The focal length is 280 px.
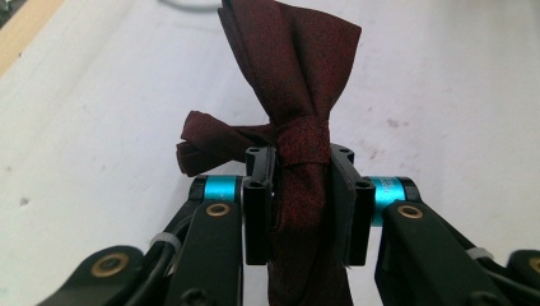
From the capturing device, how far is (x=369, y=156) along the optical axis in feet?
0.69

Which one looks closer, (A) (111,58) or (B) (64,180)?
(B) (64,180)

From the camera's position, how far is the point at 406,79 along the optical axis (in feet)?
0.78

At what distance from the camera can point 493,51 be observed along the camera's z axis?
24.8cm

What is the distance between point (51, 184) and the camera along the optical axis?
0.21 m

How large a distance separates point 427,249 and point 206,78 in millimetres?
223

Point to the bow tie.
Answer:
(299, 115)

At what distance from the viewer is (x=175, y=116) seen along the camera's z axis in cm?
22.8

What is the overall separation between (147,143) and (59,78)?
11.3 cm

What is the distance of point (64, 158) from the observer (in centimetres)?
21.6

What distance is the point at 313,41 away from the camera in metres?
0.09

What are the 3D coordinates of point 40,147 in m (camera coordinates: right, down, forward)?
(-0.185, -0.005, 0.220)

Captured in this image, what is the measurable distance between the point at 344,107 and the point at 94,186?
8.00 inches

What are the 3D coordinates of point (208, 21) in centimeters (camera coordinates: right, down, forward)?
(-6.1, -13.0, 27.0)

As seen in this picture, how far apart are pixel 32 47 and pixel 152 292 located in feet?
1.04

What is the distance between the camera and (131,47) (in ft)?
0.85

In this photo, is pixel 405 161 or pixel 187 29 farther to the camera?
pixel 187 29

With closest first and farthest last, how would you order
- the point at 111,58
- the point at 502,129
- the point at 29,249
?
the point at 29,249
the point at 502,129
the point at 111,58
